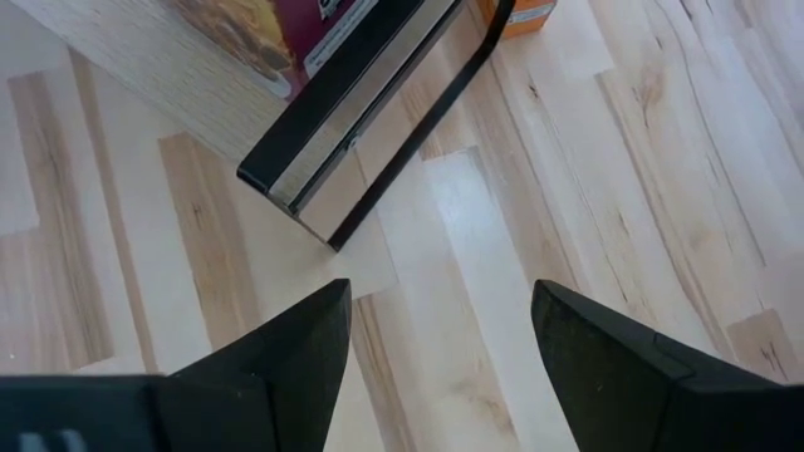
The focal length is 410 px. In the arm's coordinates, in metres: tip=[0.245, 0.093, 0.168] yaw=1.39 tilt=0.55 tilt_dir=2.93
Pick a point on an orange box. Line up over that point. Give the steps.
Orange box: pixel (532, 20)
Where the gripper would land: (416, 302)
Gap right in the image ≈ 0.087 m
Gap up in the image ≈ 0.211 m
Image right, in the arm's axes = (cos(yaw), sin(yaw)) = (cos(1.39), sin(1.39)) = (0.180, 0.984)
Image up, in the arm's axes = (-sin(yaw), cos(yaw)) = (-0.984, 0.180)
Move = gap right × image right + gap up × image up = 0.087 × (0.180, 0.984) + 0.211 × (-0.984, 0.180) = (-0.192, 0.124) m
Target = tip + move = (0.245, 0.093) + (-0.192, 0.124) = (0.053, 0.217) m
Distance to move = √((-0.192)² + 0.124²) = 0.229 m
Lined up before the move (within 0.02 m)? 0.229 ≥ 0.02, so no
